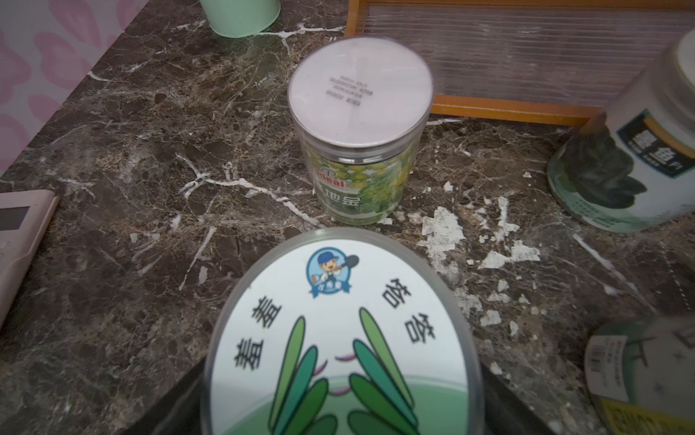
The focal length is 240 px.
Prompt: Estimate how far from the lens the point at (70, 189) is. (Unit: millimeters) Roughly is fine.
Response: 250

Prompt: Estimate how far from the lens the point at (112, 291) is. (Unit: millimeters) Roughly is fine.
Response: 204

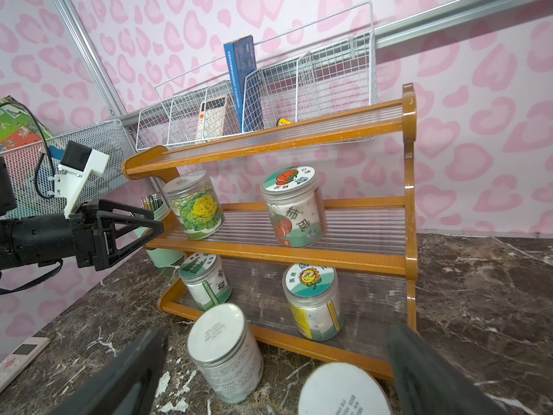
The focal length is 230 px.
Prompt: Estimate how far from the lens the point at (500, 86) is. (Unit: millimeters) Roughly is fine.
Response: 385

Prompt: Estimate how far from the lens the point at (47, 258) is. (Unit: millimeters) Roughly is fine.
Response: 290

